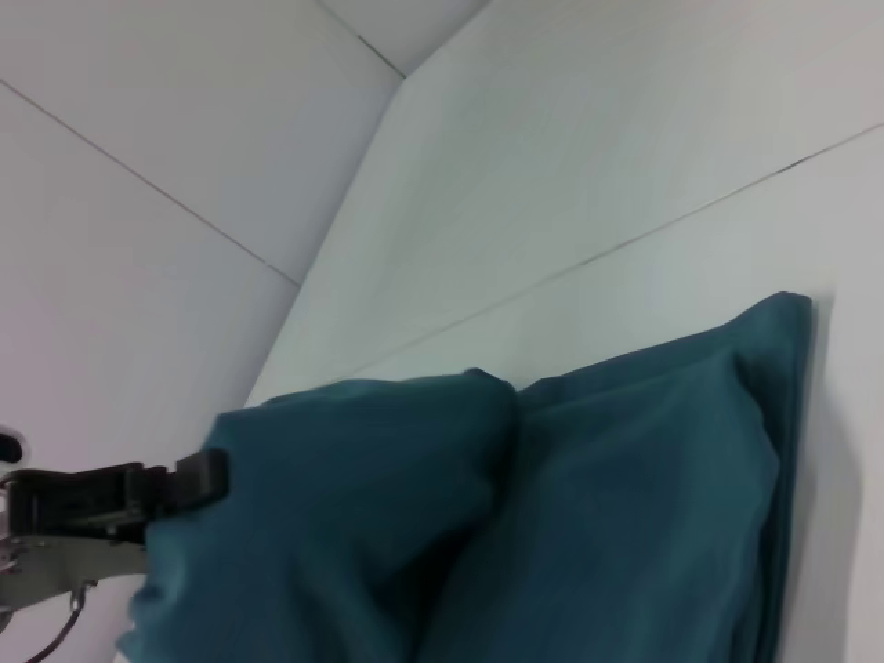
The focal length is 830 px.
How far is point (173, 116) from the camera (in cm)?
100.3
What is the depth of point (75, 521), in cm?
39.8
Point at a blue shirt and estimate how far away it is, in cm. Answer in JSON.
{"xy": [648, 468], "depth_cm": 38.0}
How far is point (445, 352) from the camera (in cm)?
61.6
